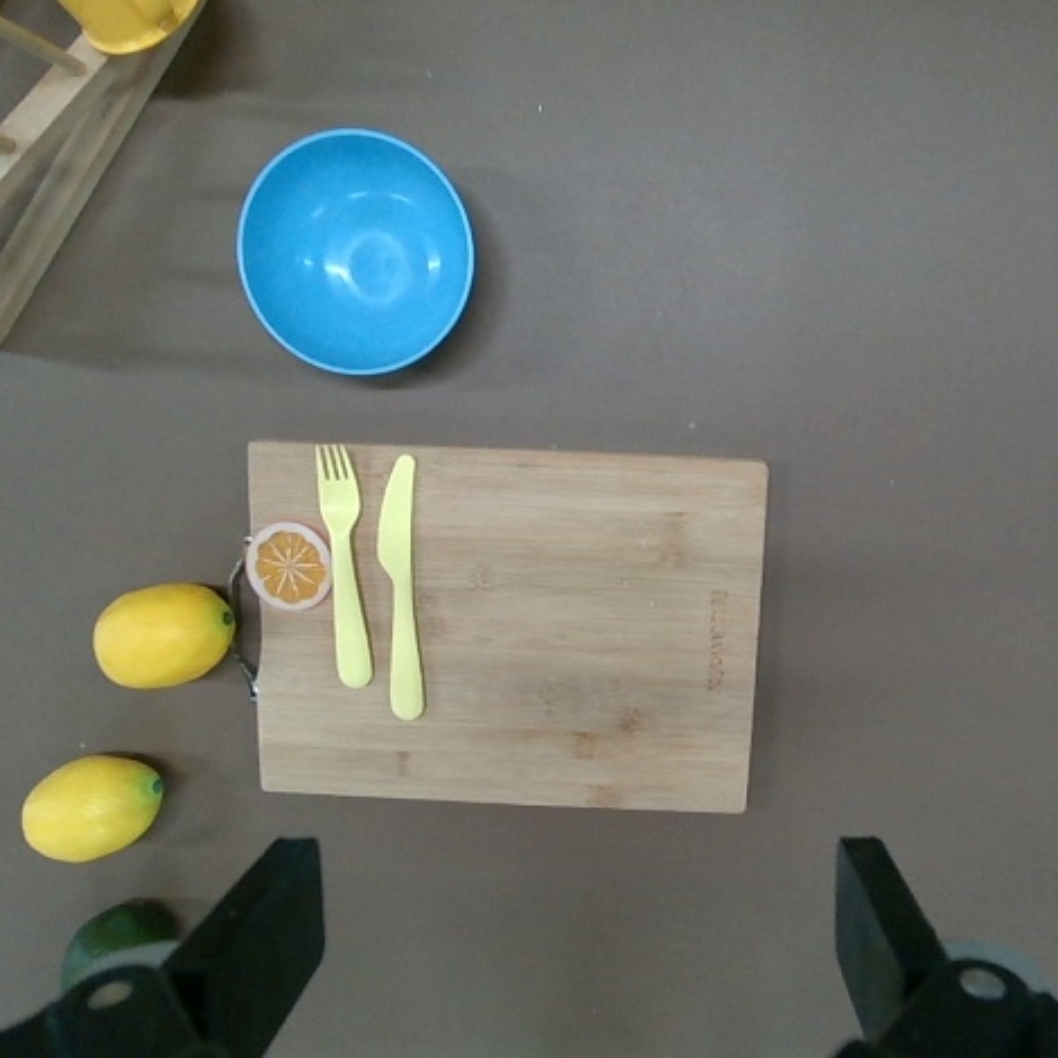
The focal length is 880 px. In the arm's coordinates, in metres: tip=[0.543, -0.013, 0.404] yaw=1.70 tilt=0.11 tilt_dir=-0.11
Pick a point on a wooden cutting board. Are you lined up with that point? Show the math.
Wooden cutting board: pixel (587, 583)
Going straight down, the gripper lands at: (636, 501)
Gap right in the picture ≈ -0.032 m
Gap up in the picture ≈ -0.052 m
Picture right, in the arm's axes = (cos(yaw), sin(yaw)) = (cos(1.70), sin(1.70)) = (-0.129, 0.992)
Picture up, in the arm's axes = (-sin(yaw), cos(yaw)) = (-0.992, -0.129)
Move = gap right × picture right + gap up × picture up = -0.032 × (-0.129, 0.992) + (-0.052) × (-0.992, -0.129) = (0.056, -0.025) m
Goal = tip + move = (0.543, -0.013) + (0.056, -0.025) = (0.599, -0.038) m
Length of the move = √(0.056² + (-0.025)²) = 0.061 m
Lined up (within 0.02 m)? 0.061 ≥ 0.02, so no
